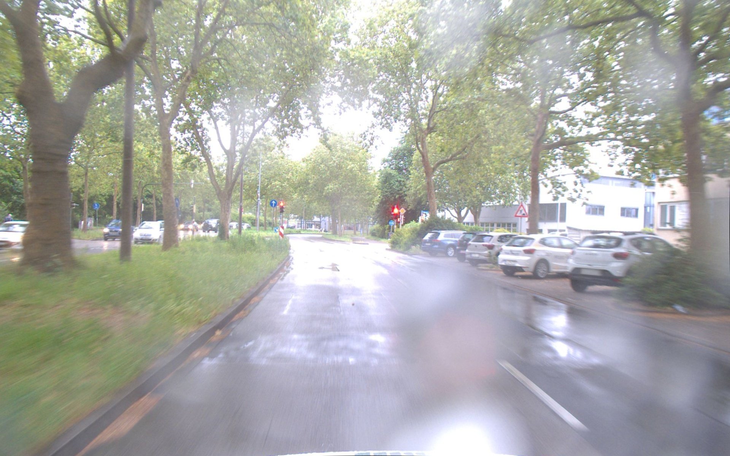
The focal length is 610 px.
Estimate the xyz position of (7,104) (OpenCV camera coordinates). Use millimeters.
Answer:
(-21809, -6831, 36811)

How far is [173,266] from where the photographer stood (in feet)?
46.3

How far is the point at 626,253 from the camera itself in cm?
1463

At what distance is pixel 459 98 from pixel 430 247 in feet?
42.6

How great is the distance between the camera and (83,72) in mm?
11291

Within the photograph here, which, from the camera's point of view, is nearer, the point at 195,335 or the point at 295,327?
the point at 195,335

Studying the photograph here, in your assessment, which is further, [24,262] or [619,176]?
[619,176]

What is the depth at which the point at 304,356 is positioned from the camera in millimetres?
6852

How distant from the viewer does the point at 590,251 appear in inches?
617

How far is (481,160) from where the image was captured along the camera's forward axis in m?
43.2

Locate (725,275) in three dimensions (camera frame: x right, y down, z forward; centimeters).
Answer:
(731, 101, 1267)

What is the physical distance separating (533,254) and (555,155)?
8.98m

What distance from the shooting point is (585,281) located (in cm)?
1632

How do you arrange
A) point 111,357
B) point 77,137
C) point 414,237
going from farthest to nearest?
point 414,237, point 77,137, point 111,357

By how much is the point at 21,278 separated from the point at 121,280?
170cm

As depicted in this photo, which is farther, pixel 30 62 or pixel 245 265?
pixel 245 265

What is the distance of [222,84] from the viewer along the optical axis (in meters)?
26.2

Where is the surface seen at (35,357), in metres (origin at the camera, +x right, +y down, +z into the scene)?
(-2.86, 1.08, 5.23)

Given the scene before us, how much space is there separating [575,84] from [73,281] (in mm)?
17482

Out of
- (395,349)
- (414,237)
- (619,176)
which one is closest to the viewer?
(395,349)

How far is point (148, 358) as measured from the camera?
5.82 meters

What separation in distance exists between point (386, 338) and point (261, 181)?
242ft

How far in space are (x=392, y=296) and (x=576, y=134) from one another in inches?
753
